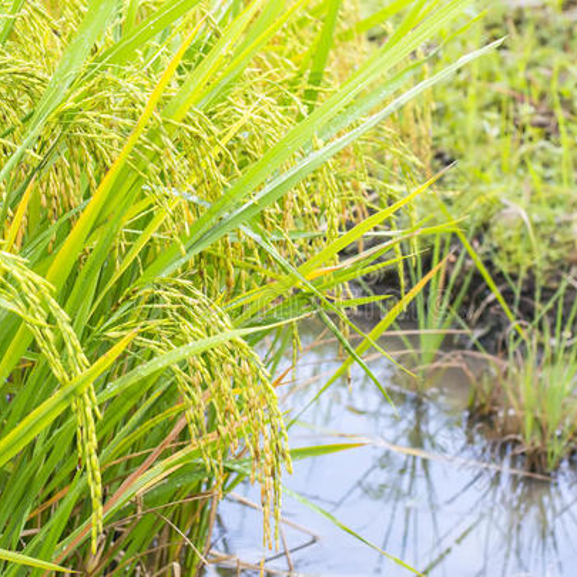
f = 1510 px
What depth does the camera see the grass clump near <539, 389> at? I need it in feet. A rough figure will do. 9 feet
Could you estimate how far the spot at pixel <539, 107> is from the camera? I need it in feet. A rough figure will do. 13 feet
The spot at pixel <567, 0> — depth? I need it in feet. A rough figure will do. 14 feet
